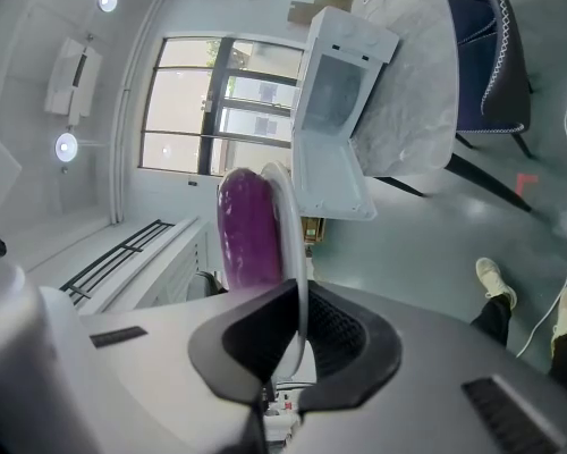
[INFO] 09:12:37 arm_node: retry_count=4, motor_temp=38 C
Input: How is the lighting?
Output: Bright, with daylight and ceiling lights
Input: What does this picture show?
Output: A sideways wide-angle view of a room shows a black-tipped gripper holding the rim of a white dish with a shiny purple object on it, near a table with an open white appliance.
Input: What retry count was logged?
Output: 4 retries
Input: Please report the distance between the lens and point (332, 56).
Output: 0.35 m
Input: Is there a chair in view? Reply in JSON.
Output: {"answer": "yes"}
Input: Looking at this photo, what's the depth of the eggplant near (246, 227)?
Output: 0.12 m
